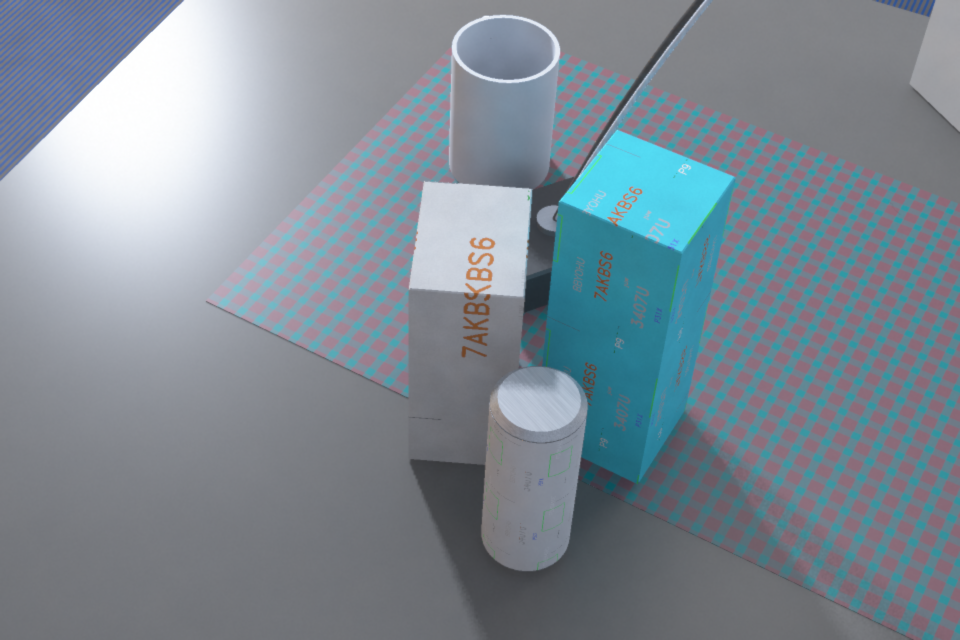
What is the distance between the camera and point (x=499, y=454) (centimeters)? Reply in plain English.
Point (x=499, y=454) lies at roughly 83.1 centimetres from the camera.
Camera-to-point (x=534, y=533) range (centimeters)? Reply in plain English.
The z-distance from the camera to point (x=534, y=533) is 87.1 centimetres.
Need the closer of the can at pixel (x=532, y=466) and point (x=522, y=65) to the camera. Reply in plain English.
Comparing the can at pixel (x=532, y=466) and point (x=522, y=65), the smaller distance from the camera belongs to the can at pixel (x=532, y=466).
Using depth, how far is the box at pixel (x=634, y=293) from point (x=522, y=65) (centimeters)? Reply in plain English.
The straight-line distance between the box at pixel (x=634, y=293) and point (x=522, y=65) is 33.2 centimetres.
how far is it point (x=24, y=6) to the mug at pixel (x=502, y=111)
Report lengths in centimeters. Reply in plain English.
The distance from point (x=24, y=6) to the mug at pixel (x=502, y=111) is 175.4 centimetres.
closer to camera: the box at pixel (x=634, y=293) or the mug at pixel (x=502, y=111)? Reply in plain English.
In this photo, of the box at pixel (x=634, y=293) and the mug at pixel (x=502, y=111), the one closer to the camera is the box.
Roughly how far is point (x=594, y=199) from the can at pixel (x=532, y=466) in the actual scene (centimeters)? Reply in plain English.
Measured in 3D, the distance from point (x=594, y=199) to the can at pixel (x=532, y=466) is 14.8 centimetres.
What depth does the camera see point (x=728, y=162) at (centimeters)? Reply in plain English.
Point (x=728, y=162) lies at roughly 115.3 centimetres from the camera.
